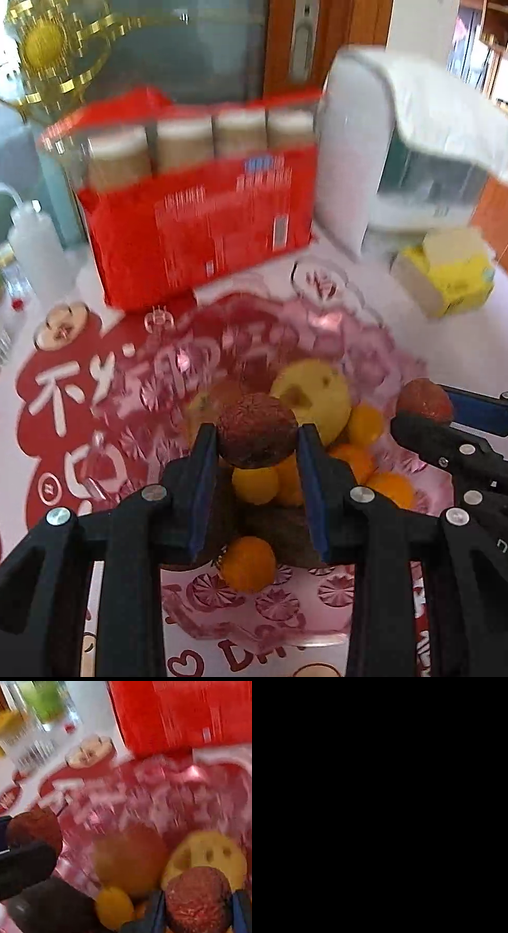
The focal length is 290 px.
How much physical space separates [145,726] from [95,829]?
147 millimetres

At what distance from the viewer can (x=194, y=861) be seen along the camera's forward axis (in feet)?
0.687

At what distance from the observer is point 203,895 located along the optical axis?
0.334ft

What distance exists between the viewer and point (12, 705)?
23.88 inches

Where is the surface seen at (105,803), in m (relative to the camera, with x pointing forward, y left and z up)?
(0.297, 0.022, 0.004)

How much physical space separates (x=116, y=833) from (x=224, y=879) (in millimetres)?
147

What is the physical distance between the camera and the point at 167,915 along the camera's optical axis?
0.108m

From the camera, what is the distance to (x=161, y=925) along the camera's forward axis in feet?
0.325

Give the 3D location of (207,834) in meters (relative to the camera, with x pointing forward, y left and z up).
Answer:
(0.220, -0.063, -0.021)

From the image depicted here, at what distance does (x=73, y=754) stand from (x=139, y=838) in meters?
0.271

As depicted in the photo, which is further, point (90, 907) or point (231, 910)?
point (90, 907)

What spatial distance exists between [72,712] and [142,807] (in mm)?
321

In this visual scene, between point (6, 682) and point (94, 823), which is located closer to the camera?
point (94, 823)

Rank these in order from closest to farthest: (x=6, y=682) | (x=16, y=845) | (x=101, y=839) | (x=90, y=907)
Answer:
(x=16, y=845) → (x=90, y=907) → (x=101, y=839) → (x=6, y=682)

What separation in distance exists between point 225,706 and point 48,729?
0.348 metres

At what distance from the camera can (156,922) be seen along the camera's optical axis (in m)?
0.096

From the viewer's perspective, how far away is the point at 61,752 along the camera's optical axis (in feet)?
1.573

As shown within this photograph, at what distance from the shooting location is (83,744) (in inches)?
18.62

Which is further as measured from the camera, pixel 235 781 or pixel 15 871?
pixel 235 781

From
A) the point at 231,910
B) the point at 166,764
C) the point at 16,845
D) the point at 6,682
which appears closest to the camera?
the point at 231,910

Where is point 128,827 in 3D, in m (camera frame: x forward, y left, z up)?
(0.247, -0.002, -0.018)

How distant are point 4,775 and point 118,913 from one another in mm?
390

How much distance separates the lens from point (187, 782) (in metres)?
0.273
